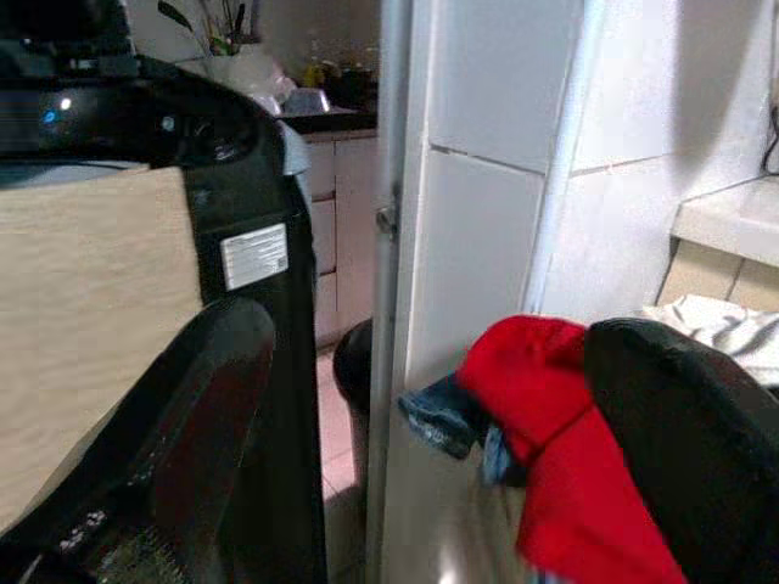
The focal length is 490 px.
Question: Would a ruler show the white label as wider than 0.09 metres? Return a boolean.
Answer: False

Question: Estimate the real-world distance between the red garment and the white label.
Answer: About 0.27 metres.

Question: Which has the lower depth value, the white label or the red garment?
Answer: The red garment.

